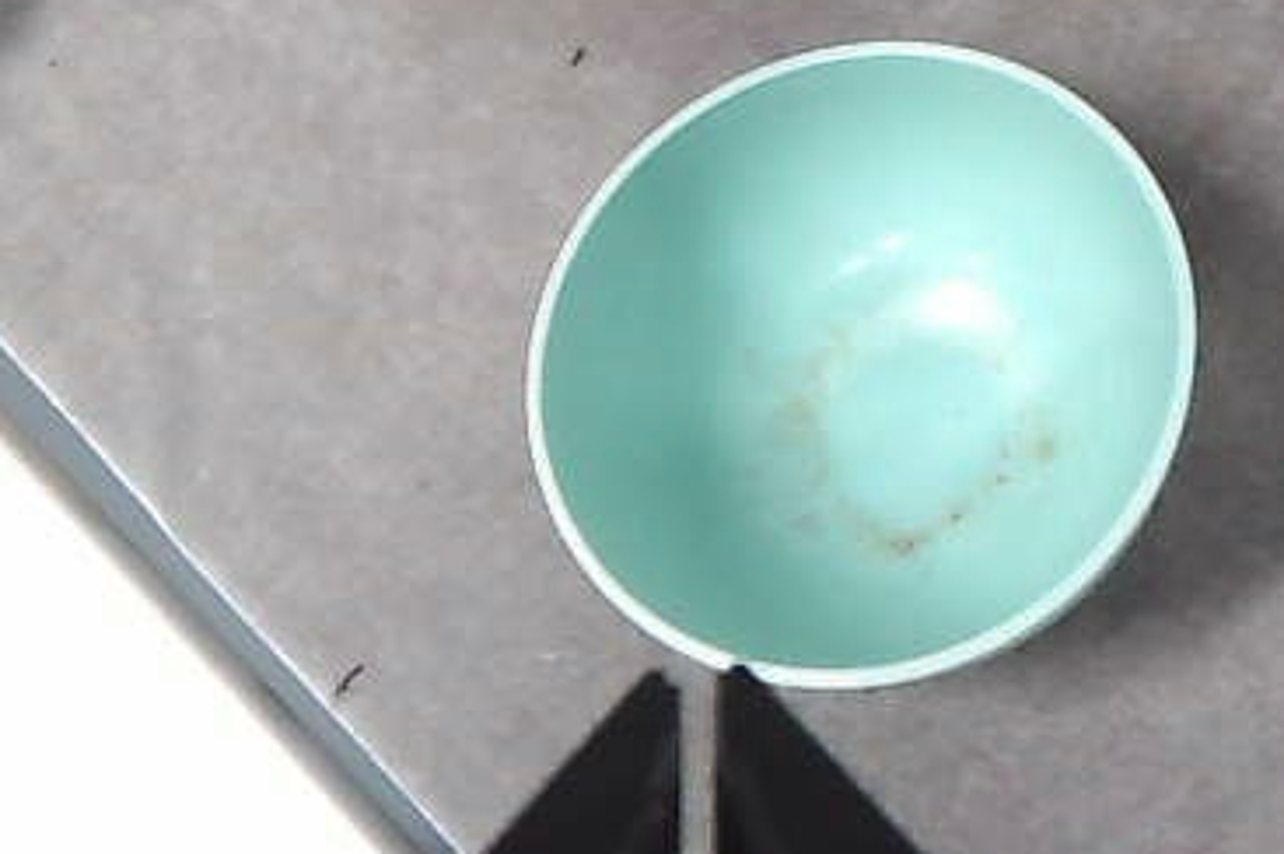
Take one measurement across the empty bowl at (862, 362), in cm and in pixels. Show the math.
Physical size ≈ 12.0 cm
Edges: (530, 367), (1194, 367)
Size in the image = 1194 − 530 = 664 px
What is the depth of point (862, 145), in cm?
31.8
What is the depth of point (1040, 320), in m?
0.319
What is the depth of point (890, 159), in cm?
31.9
